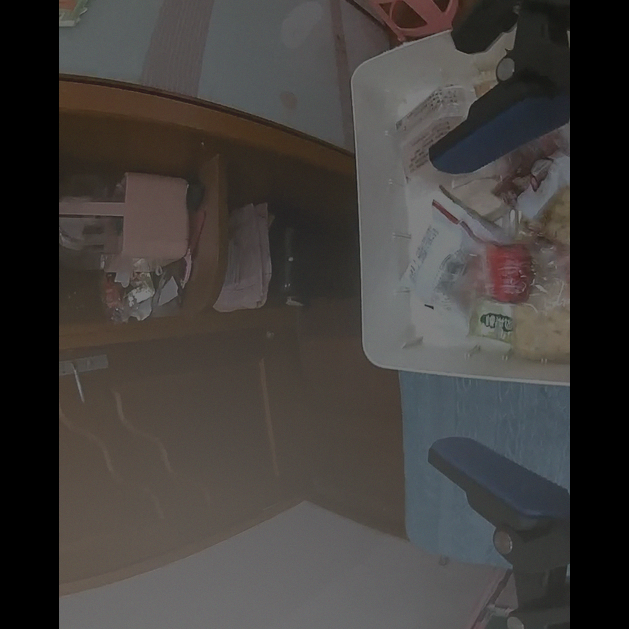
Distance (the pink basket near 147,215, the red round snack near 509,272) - 622 mm
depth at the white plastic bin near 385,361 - 304 mm
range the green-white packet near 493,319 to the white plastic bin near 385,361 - 110 mm
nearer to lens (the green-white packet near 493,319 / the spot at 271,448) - the green-white packet near 493,319
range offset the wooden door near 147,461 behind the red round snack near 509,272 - 796 mm
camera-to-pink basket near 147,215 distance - 587 mm
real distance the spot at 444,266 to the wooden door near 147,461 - 1137 mm
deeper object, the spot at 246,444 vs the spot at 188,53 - the spot at 246,444
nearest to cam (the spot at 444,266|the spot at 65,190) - the spot at 444,266
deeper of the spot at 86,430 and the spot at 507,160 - the spot at 86,430
